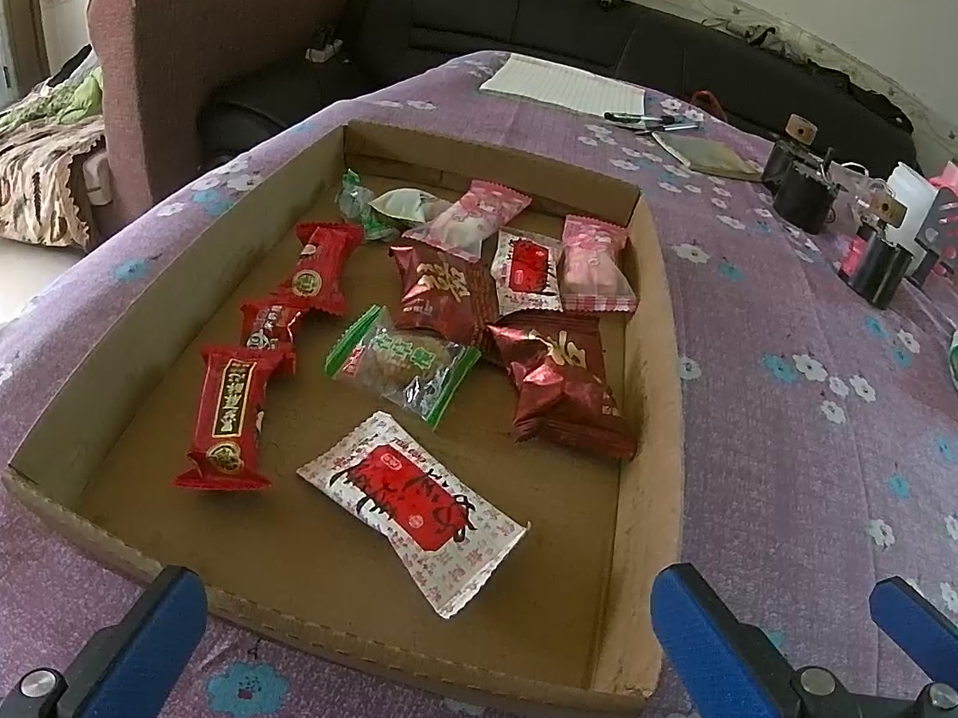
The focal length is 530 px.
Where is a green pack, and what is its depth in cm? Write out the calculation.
Location: (403, 363)
Edge pixels: (346, 335), (457, 389)
Apparent span = sqrt((457 - 346)**2 + (389 - 335)**2) = 123 px
True span ~ 4.9 cm
Depth = focal length * true span / apparent span = 530 * 4.9 / 123 = 21.1 cm
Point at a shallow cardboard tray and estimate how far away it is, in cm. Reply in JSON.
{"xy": [651, 401], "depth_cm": 19.5}
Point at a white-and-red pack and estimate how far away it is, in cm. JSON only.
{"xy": [415, 509], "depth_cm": 16.3}
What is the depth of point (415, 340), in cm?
20.4
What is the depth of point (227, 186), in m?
0.30
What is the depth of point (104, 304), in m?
0.23
